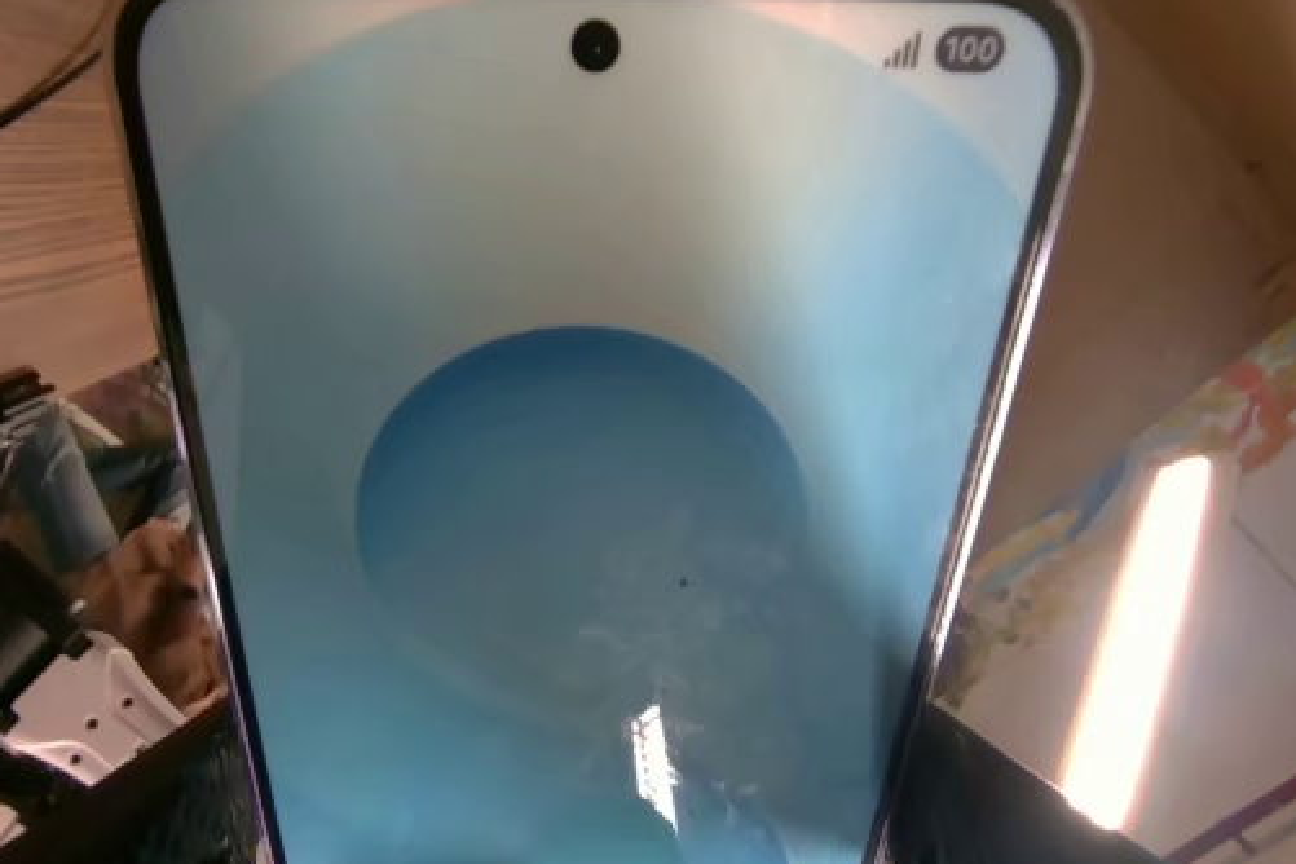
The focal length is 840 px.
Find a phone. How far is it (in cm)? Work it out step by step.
Pixel: (598, 228)
Opposite edges: (182, 437), (992, 437)
Apparent size = 992 - 182 = 810 px
Real size ≈ 7.2 cm
Distance from the camera = focal length * real size / apparent size = 840 * 7.2 / 810 = 7.5 cm
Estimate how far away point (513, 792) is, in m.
0.09
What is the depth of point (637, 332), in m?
0.07
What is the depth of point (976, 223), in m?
0.07
